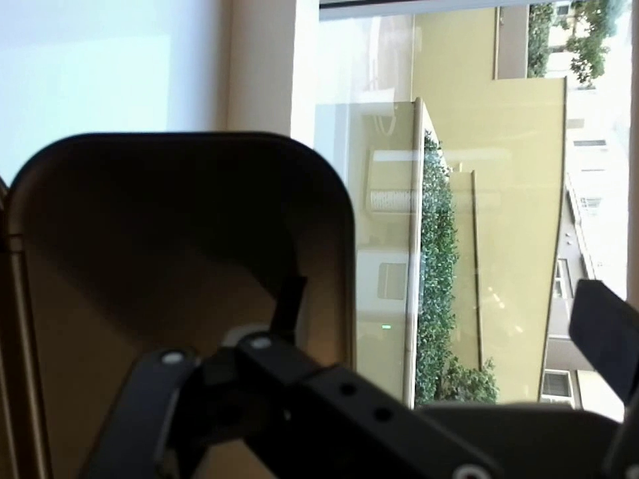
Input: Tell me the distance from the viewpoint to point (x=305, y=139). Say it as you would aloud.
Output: Seventy-six centimetres.
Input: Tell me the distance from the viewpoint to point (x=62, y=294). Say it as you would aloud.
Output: Eighteen centimetres.
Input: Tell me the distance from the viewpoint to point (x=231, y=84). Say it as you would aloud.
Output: Seventy-three centimetres.
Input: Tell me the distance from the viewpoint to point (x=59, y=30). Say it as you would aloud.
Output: Forty-six centimetres.
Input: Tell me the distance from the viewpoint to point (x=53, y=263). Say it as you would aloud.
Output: Eighteen centimetres.
